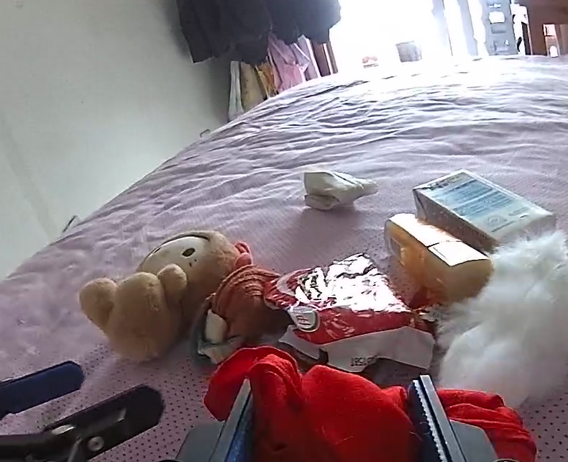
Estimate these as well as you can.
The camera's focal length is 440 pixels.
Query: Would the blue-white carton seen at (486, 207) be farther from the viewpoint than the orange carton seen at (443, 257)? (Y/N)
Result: Y
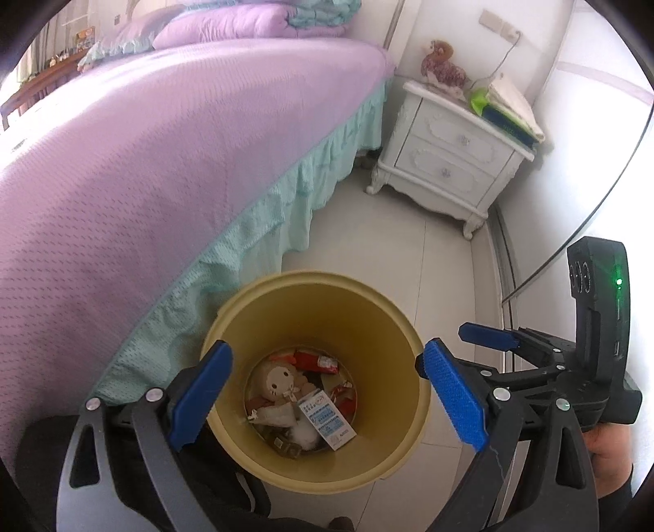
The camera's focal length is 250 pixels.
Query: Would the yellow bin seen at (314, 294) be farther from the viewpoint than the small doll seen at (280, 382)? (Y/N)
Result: N
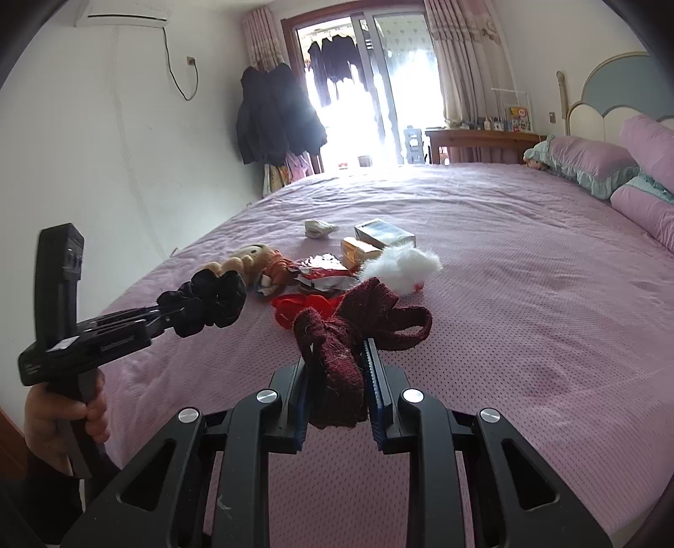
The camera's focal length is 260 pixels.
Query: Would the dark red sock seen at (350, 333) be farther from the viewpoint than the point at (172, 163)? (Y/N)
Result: N
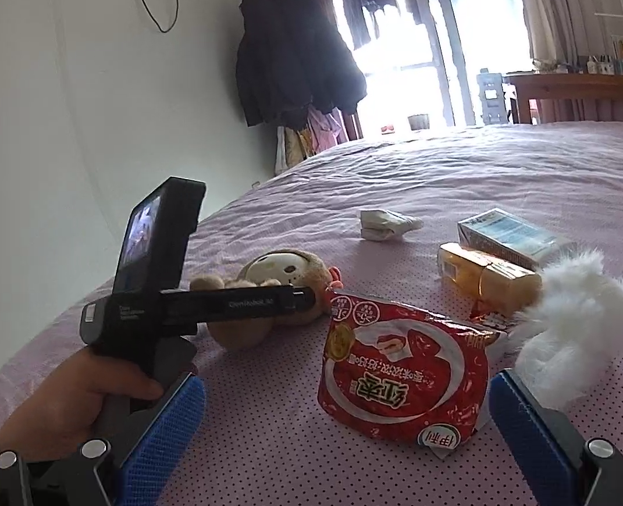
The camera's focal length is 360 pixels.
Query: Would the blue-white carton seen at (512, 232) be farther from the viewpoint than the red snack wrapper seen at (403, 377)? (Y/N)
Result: Y
